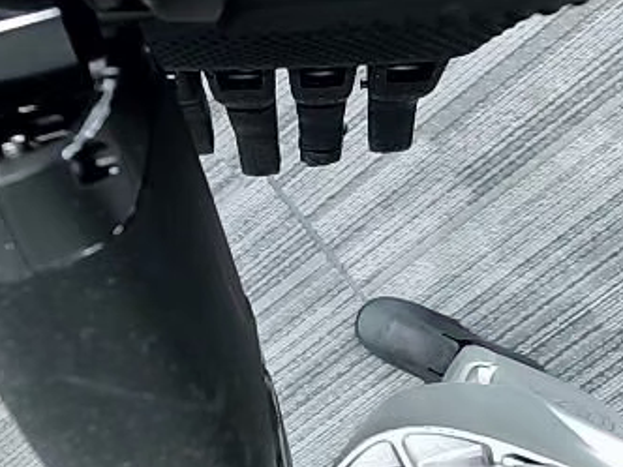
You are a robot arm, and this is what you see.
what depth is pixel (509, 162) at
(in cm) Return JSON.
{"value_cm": 59.7}

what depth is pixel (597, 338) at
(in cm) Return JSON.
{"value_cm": 57.5}

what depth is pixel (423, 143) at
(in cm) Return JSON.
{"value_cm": 61.3}

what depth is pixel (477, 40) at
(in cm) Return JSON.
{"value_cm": 7.5}

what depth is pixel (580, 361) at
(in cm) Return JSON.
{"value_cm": 57.6}

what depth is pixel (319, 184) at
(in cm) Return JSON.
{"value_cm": 62.5}

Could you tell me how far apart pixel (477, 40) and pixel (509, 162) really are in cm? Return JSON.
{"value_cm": 55.4}

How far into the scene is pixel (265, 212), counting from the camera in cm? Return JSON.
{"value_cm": 63.2}

